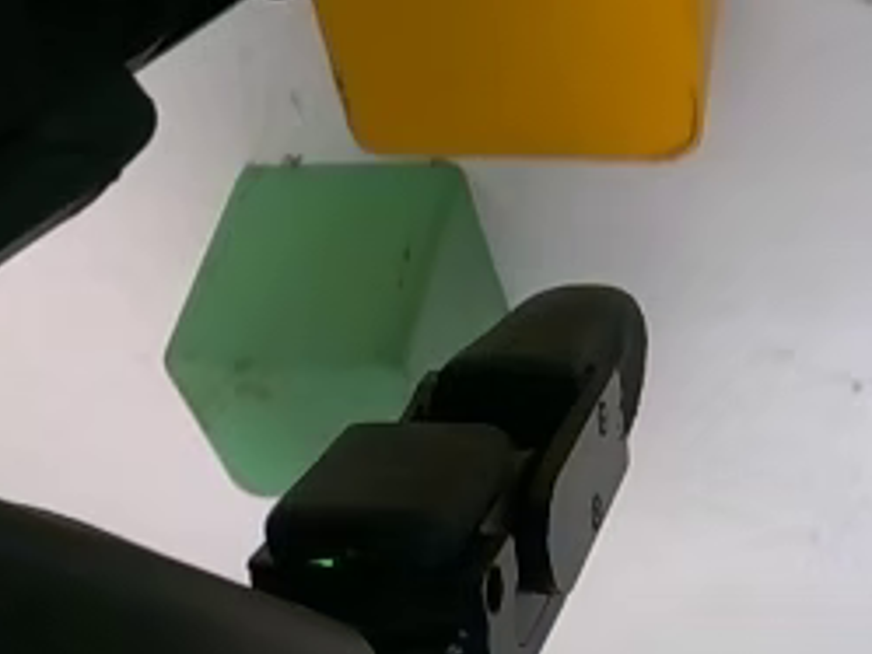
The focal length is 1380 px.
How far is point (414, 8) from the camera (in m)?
0.172
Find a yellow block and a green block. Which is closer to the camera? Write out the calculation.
Yellow block: at (534, 12), depth ≈ 16.7 cm
Green block: at (348, 278), depth ≈ 24.9 cm
Comparison: 16.7 < 24.9
Closer to the camera: yellow block
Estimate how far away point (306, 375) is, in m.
0.240
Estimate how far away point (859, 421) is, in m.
0.287
